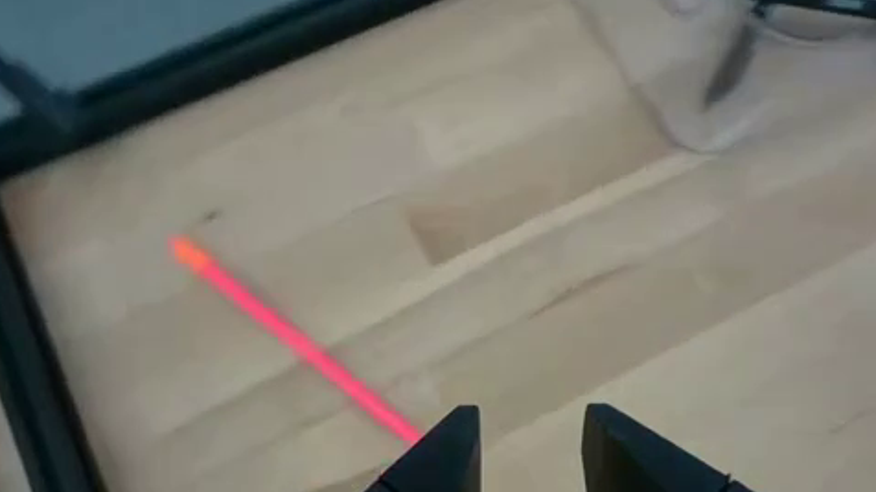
- the pink stick at pixel [295, 339] lateral side: Left
- viewer distance to the pink stick at pixel [295, 339]: 30.1cm
